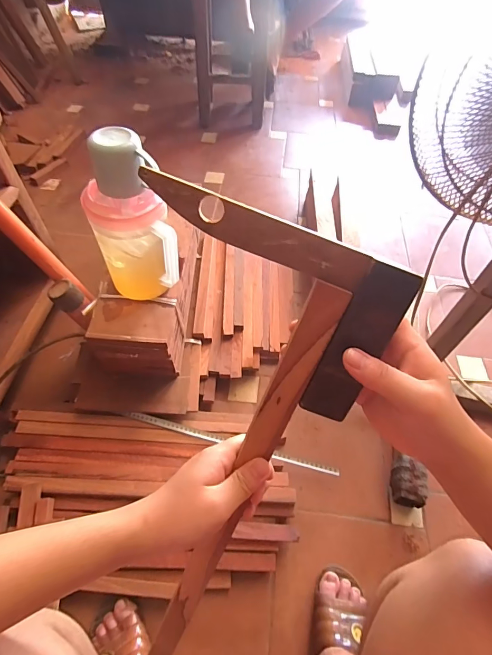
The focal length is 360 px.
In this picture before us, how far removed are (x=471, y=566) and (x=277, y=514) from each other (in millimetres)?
448

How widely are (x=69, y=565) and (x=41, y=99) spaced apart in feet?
7.037

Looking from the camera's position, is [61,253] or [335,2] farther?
[335,2]

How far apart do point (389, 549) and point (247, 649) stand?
1.060 feet

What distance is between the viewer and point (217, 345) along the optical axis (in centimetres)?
92.2

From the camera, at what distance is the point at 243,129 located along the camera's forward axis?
1.709m

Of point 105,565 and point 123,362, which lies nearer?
point 105,565

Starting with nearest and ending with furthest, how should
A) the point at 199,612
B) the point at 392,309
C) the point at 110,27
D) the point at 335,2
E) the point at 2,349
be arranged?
the point at 392,309, the point at 199,612, the point at 2,349, the point at 335,2, the point at 110,27

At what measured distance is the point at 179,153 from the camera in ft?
5.107

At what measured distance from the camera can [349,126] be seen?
1824 millimetres

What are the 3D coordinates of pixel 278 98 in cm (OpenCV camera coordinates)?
(18.1, -126.1, 199.4)

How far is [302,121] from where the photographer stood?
68.97 inches

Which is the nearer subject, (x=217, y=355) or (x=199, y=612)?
(x=199, y=612)

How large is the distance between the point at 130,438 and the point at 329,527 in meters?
0.451

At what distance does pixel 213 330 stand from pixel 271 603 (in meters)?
0.578

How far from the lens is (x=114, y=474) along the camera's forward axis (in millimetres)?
733

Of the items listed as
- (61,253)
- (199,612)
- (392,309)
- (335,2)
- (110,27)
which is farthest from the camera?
(110,27)

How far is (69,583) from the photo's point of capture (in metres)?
0.267

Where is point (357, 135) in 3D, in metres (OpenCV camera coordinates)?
(0.538, -0.930, 1.756)

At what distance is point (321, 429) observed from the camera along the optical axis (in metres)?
0.853

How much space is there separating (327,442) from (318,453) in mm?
35

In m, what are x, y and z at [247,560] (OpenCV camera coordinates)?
(0.002, 0.432, 0.671)

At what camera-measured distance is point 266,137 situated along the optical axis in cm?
167.2
